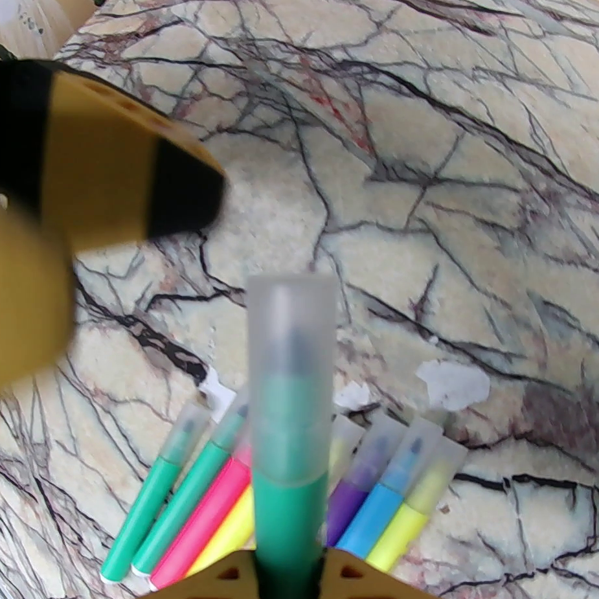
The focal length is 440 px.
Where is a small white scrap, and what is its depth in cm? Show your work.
Pixel: (457, 386)
Endpoints: (448, 410), (456, 362)
Apparent size = √((456 - 448)² + (410 - 362)²) = 49 px
Physical size ≈ 2.3 cm
Distance = focal length · physical size / apparent size = 440 · 2.3 / 49 = 20.7 cm
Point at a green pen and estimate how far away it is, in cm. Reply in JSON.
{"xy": [192, 421], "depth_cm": 22.1}
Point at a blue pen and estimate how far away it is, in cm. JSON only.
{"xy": [419, 441], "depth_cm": 18.1}
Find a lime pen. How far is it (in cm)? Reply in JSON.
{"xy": [423, 499], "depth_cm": 17.4}
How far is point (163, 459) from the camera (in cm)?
21.8
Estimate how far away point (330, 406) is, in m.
0.073
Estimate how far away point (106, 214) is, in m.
0.104
